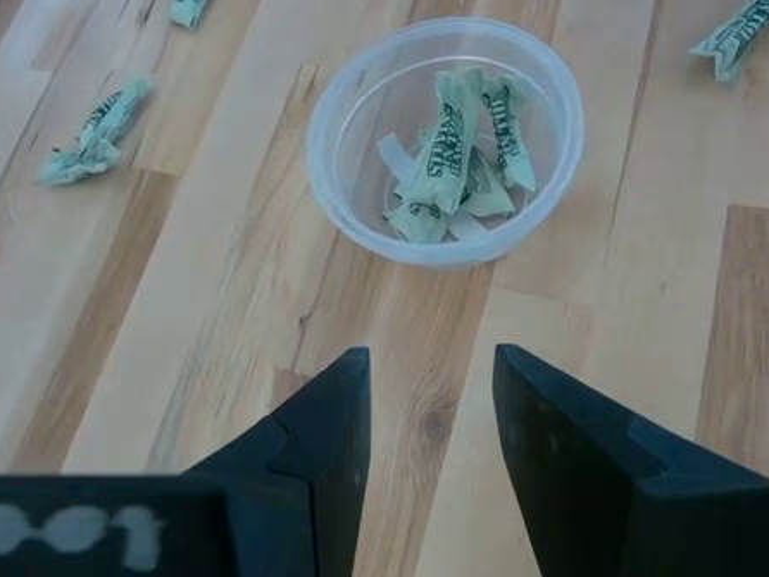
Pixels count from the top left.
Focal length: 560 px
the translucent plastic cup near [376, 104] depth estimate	25 centimetres.
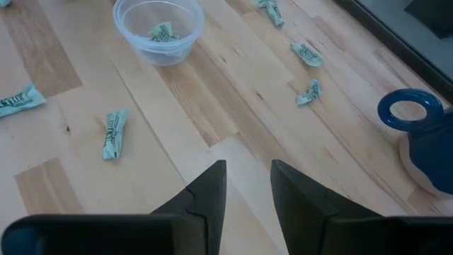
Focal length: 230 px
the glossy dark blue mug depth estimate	28 centimetres.
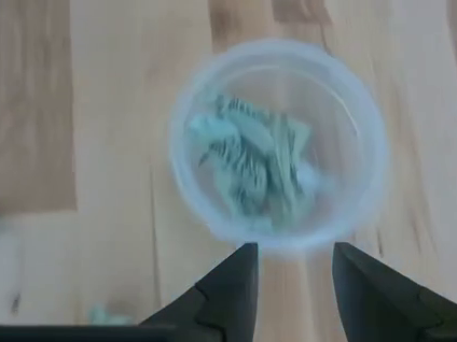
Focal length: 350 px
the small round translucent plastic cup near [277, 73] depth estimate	19 centimetres.
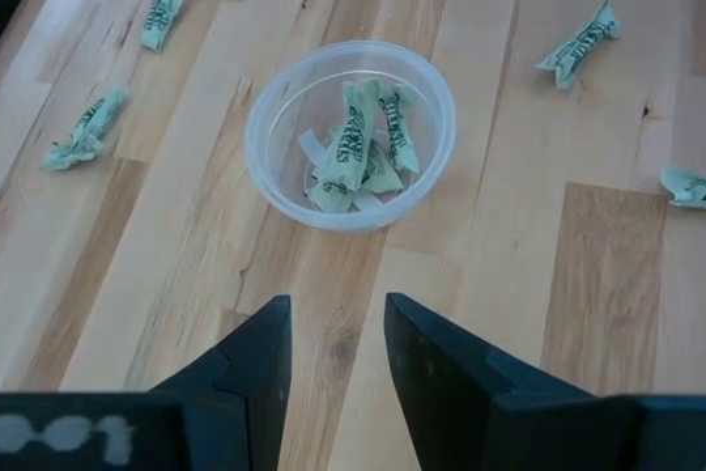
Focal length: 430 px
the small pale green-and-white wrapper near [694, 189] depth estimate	20 centimetres.
